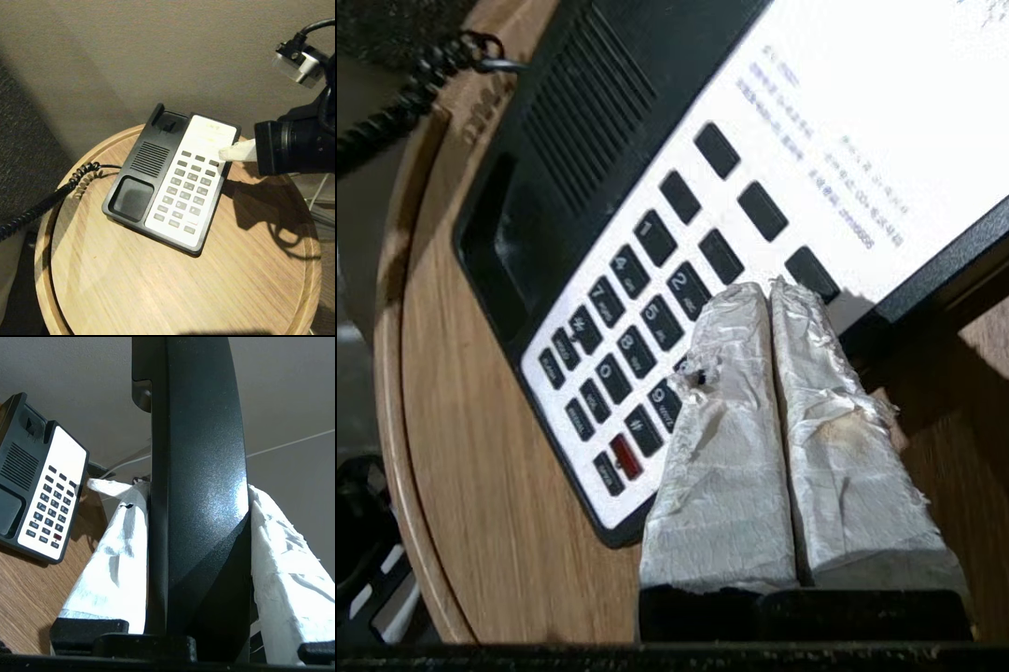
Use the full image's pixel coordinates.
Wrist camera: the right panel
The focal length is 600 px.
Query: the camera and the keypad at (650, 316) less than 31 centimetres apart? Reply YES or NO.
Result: YES.
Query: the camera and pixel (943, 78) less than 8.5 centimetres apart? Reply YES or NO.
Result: NO.
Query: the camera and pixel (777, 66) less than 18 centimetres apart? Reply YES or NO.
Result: YES.
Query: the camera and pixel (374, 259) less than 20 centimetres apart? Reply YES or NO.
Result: NO.
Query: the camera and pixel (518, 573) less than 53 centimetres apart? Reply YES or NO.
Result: YES.
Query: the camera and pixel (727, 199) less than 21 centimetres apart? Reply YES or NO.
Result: YES.
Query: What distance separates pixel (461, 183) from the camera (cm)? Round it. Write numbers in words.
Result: Thirty-one centimetres.
